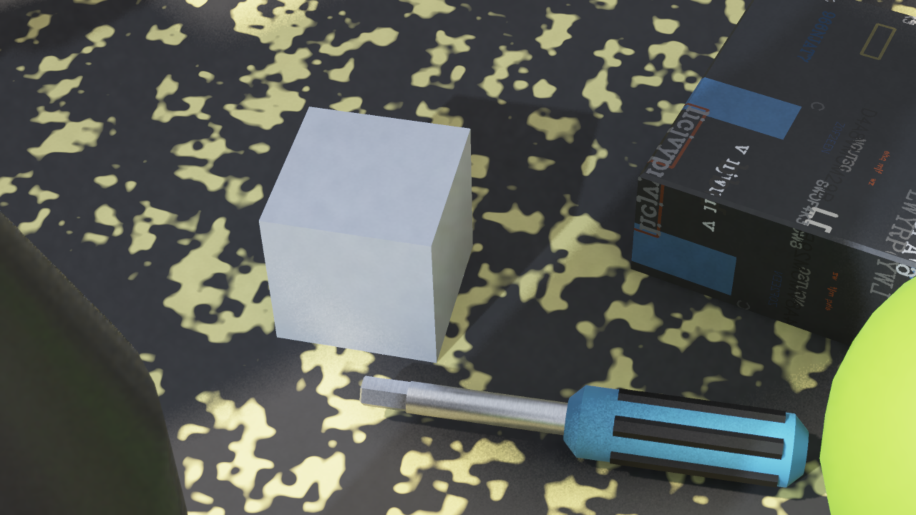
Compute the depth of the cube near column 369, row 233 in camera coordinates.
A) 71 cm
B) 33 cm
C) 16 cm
B
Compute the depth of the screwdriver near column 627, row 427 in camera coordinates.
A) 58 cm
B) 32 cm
B
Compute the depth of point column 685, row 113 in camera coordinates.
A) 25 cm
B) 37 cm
B
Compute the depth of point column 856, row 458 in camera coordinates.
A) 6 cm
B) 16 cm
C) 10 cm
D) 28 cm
D
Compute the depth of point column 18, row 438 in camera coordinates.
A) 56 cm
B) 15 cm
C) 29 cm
B
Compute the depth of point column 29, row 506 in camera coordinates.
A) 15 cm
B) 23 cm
A
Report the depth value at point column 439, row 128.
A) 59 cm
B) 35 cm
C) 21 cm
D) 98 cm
B
